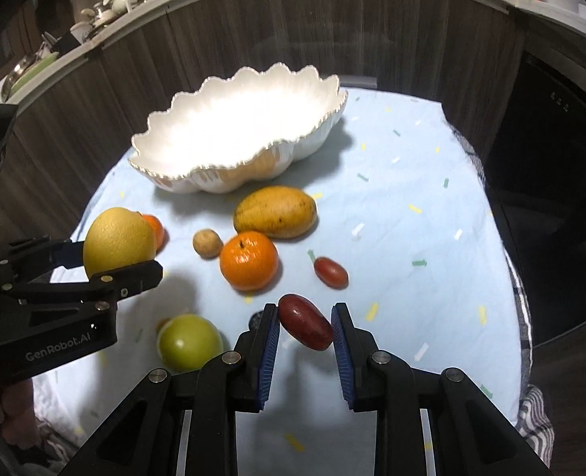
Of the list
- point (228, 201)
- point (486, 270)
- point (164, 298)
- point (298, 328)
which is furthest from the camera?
point (228, 201)

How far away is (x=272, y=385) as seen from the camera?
0.492 ft

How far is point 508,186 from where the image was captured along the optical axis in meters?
0.50

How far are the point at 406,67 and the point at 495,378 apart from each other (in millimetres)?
705

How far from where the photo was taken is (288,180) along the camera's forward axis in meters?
0.27

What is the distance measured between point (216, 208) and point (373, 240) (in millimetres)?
165

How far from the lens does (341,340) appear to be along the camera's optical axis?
3.37 inches

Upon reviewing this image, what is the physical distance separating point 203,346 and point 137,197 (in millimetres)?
255

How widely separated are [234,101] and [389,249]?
13.49 inches

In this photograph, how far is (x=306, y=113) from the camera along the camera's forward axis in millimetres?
321

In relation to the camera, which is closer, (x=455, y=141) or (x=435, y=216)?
(x=435, y=216)

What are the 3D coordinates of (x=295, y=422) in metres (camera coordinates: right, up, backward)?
(0.000, -0.124, -0.132)

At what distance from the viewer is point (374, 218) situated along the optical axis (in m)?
0.22

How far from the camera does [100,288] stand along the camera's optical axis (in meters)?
0.09

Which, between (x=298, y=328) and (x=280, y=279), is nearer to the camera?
(x=298, y=328)

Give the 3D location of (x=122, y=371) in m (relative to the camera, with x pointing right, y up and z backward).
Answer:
(-0.157, -0.118, -0.160)

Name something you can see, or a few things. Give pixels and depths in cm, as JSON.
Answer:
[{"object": "small brown fruit", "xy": [207, 243], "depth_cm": 21.1}, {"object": "green fruit", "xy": [189, 343], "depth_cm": 13.8}, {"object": "dark red date", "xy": [305, 321], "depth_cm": 10.9}]

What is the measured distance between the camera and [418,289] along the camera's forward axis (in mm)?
174
